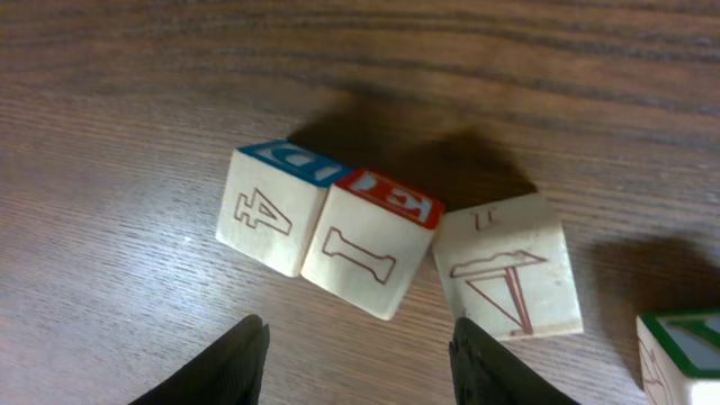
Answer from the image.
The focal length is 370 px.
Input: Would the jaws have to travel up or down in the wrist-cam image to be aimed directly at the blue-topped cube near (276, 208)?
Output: up
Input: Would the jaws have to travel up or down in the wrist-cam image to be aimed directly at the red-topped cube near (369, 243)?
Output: up
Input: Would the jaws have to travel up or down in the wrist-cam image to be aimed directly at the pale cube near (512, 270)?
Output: up
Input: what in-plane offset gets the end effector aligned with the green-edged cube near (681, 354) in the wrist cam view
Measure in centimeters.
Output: right: 8.2 cm, down: 0.2 cm
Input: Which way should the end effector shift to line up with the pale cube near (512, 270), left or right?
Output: right
